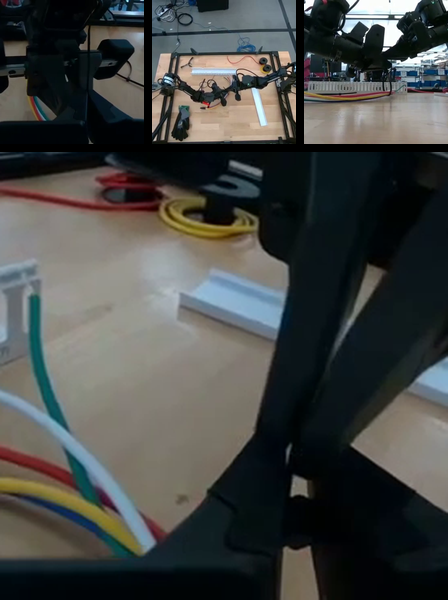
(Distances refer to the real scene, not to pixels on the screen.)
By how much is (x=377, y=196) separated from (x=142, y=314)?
0.237 meters

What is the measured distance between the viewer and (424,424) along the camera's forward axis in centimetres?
27.6

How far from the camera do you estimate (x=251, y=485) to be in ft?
0.258

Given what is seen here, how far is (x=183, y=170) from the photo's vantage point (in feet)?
0.489

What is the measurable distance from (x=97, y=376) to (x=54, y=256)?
141 millimetres

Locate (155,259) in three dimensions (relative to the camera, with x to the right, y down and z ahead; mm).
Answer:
(-50, -86, 388)

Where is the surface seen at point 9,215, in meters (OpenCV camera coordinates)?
(-0.163, -0.122, 0.404)

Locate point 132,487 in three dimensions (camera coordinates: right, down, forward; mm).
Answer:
(-35, 43, 206)

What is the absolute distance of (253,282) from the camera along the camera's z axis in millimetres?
389

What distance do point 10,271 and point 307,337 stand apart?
18.2cm

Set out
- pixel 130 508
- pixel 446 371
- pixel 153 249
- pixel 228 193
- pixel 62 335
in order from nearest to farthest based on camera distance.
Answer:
pixel 130 508 < pixel 62 335 < pixel 446 371 < pixel 153 249 < pixel 228 193

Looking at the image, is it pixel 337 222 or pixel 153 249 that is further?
pixel 153 249

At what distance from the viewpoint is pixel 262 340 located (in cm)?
31.7

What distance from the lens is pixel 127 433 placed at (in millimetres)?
230

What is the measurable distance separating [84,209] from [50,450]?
292mm

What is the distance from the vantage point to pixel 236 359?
29.5 centimetres

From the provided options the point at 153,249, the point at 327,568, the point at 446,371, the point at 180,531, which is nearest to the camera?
the point at 180,531

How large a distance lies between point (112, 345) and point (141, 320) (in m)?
0.033

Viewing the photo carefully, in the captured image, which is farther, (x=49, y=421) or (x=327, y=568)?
(x=49, y=421)

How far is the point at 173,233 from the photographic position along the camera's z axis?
0.439 metres

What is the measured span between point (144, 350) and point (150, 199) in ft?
0.815

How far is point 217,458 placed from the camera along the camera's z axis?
227 millimetres

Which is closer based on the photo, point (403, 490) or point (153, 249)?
point (403, 490)
